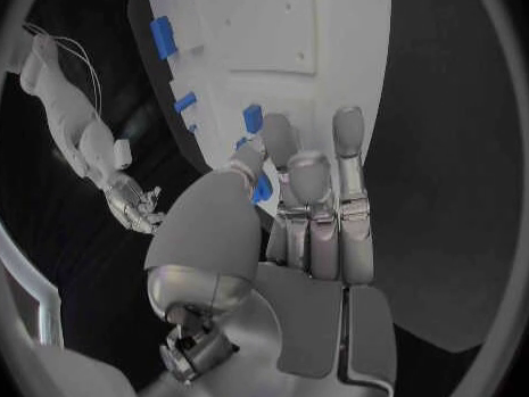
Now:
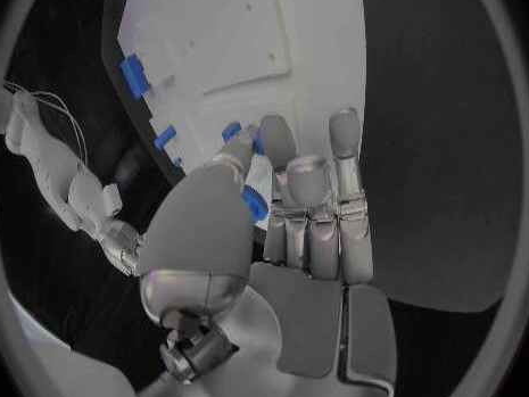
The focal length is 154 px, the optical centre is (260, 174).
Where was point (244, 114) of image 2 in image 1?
[266, 100]
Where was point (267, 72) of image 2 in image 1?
[295, 68]
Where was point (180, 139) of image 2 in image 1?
[199, 107]
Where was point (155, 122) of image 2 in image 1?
[175, 85]
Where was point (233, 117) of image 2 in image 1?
[256, 100]
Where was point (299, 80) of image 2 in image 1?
[323, 83]
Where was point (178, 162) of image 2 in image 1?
[192, 128]
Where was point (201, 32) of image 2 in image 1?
[239, 14]
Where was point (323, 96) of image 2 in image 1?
[341, 103]
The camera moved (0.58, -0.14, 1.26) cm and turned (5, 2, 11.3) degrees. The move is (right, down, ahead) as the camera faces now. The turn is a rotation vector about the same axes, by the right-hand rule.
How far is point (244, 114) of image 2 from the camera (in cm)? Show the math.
Match in image 1: (266, 100)
Lens distortion: too large to triangulate
Depth ≈ 14.1 cm
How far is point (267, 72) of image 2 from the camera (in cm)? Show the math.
Match in image 1: (295, 68)
Lens distortion: too large to triangulate
Depth ≈ 9.9 cm
